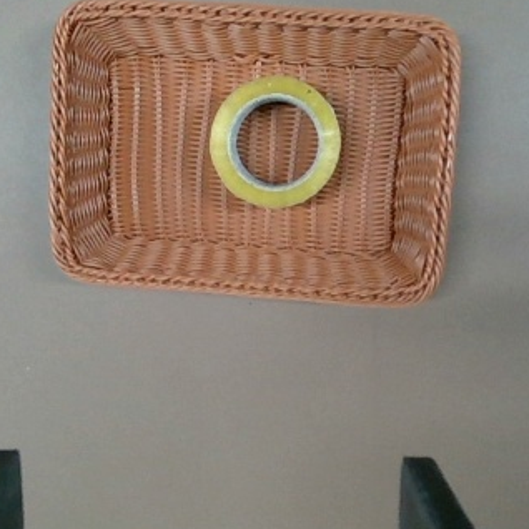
The estimated width of the basket is 24 cm.
Taking depth into account, the tape near (276, 143) and the basket near (85, 140) are 18 cm apart.
The maximum extent of the basket is roughly 35 cm.
